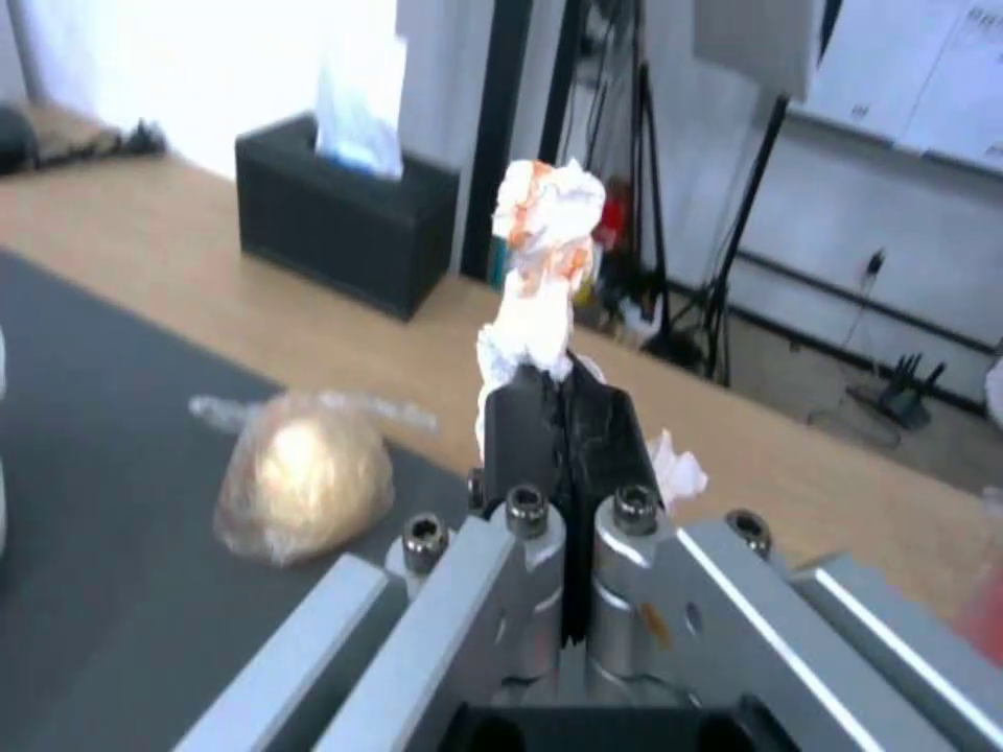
**Question:** Who is nearer to the camera, the tissue wad at pixel (308, 484) or the black tissue box at pixel (356, 231)?
**Answer:** The tissue wad is nearer.

**Question:** Measured side to side, is the tissue wad at pixel (308, 484) larger than 5.8 in? Write 1 for yes and 0 for no.
**Answer:** 0

